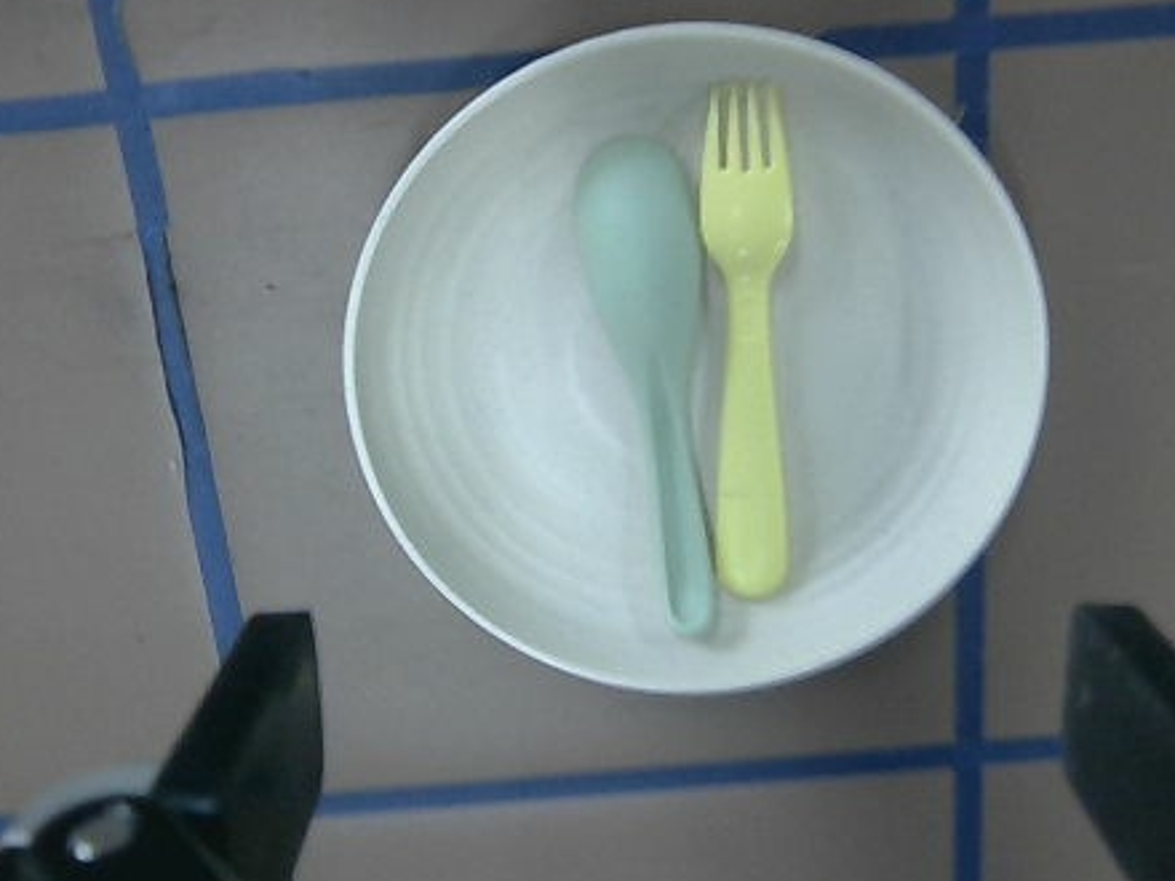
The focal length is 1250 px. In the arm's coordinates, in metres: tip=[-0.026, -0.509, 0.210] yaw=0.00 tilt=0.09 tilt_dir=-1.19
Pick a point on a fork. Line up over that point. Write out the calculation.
Fork: pixel (743, 182)
Where the gripper would land: (633, 274)
Gap right in the picture ≈ 0.031 m
Gap up in the picture ≈ 0.025 m
Picture right, in the arm's axes = (cos(yaw), sin(yaw)) = (cos(0.00), sin(0.00)) = (1.000, 0.000)
Picture up, in the arm's axes = (-sin(yaw), cos(yaw)) = (0.000, 1.000)
Move = gap right * picture right + gap up * picture up = 0.031 * (1.000, 0.000) + 0.025 * (0.000, 1.000) = (0.031, 0.025) m
New position = tip + move = (-0.026, -0.509) + (0.031, 0.025) = (0.005, -0.484) m
Length of the move = sqrt(0.031^2 + 0.025^2) = 0.040 m
Lined up before moving (within 0.02 m)? 0.040 >= 0.02, so no
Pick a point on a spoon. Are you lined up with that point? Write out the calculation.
Spoon: pixel (636, 217)
Where the gripper would land: (633, 274)
Gap right in the picture ≈ 0.002 m
Gap up in the picture ≈ 0.016 m
Picture right, in the arm's axes = (cos(yaw), sin(yaw)) = (cos(0.00), sin(0.00)) = (1.000, 0.000)
Picture up, in the arm's axes = (-sin(yaw), cos(yaw)) = (0.000, 1.000)
Move = gap right * picture right + gap up * picture up = 0.002 * (1.000, 0.000) + 0.016 * (0.000, 1.000) = (0.002, 0.016) m
New position = tip + move = (-0.026, -0.509) + (0.002, 0.016) = (-0.024, -0.493) m
Length of the move = sqrt(0.002^2 + 0.016^2) = 0.016 m
Lined up (within 0.02 m)? 0.016 < 0.02, so yes
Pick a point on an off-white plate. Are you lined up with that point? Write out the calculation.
Off-white plate: pixel (500, 444)
Where the gripper would land: (633, 274)
Gap right in the picture ≈ -0.041 m
Gap up in the picture ≈ -0.055 m
Picture right, in the arm's axes = (cos(yaw), sin(yaw)) = (cos(0.00), sin(0.00)) = (1.000, 0.000)
Picture up, in the arm's axes = (-sin(yaw), cos(yaw)) = (0.000, 1.000)
Move = gap right * picture right + gap up * picture up = -0.041 * (1.000, 0.000) + (-0.055) * (0.000, 1.000) = (-0.041, -0.055) m
New position = tip + move = (-0.026, -0.509) + (-0.041, -0.055) = (-0.067, -0.564) m
Length of the move = sqrt((-0.041)^2 + (-0.055)^2) = 0.069 m
Lined up (within 0.02 m)? 0.069 >= 0.02, so no
